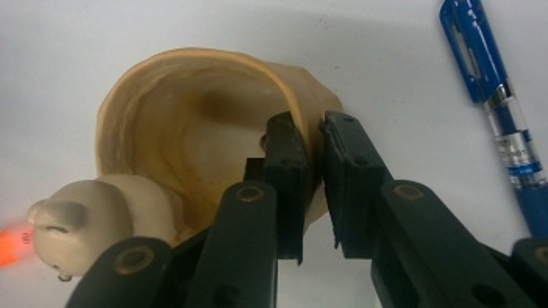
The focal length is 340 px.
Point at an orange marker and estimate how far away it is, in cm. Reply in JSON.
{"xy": [7, 247], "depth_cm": 23.6}
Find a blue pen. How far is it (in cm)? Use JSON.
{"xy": [464, 19], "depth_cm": 13.5}
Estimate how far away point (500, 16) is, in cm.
13.8
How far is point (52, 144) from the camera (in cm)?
23.3
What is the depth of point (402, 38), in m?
0.152
